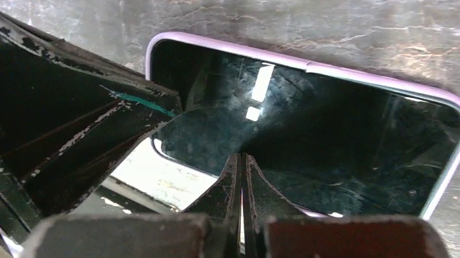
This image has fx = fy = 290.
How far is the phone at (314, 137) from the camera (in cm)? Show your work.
Actual size ≈ 12.9 cm
Endpoints: (183, 109), (455, 168)
Size in the image = √((455 - 183)² + (168 - 109)²) = 278 px
Distance = focal length × actual size / size in the image = 290 × 12.9 / 278 = 13.5 cm
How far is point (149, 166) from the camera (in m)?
0.196
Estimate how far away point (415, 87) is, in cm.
11.6
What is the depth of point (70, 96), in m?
0.104
